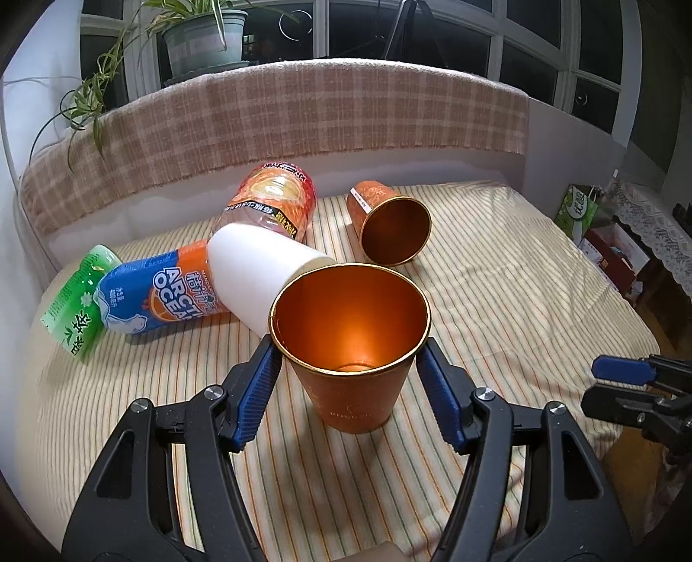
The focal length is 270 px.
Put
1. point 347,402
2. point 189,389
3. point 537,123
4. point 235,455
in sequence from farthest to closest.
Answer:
point 537,123 > point 189,389 > point 235,455 > point 347,402

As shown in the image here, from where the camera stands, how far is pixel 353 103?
0.967 feet

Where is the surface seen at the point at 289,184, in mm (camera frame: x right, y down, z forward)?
(-53, -82, 232)

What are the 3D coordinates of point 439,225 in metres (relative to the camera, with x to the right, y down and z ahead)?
(0.115, -0.060, 0.313)

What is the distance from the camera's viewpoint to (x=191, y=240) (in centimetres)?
29.6

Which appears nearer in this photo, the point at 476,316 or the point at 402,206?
the point at 476,316

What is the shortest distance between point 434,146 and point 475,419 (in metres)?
0.403

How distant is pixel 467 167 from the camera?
414 mm

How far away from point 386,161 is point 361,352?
307mm

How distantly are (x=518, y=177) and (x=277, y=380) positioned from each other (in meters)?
0.585

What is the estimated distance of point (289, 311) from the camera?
128mm

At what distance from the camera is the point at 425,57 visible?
0.828 metres

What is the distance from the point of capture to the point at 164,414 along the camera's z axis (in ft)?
0.208

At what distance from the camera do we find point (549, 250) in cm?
27.6

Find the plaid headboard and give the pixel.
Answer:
(302, 113)

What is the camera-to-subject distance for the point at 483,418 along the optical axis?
0.064 meters

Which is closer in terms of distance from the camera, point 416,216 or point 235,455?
point 235,455

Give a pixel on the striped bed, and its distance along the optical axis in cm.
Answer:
(497, 302), 22.4 cm

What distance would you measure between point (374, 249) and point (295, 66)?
0.799 feet
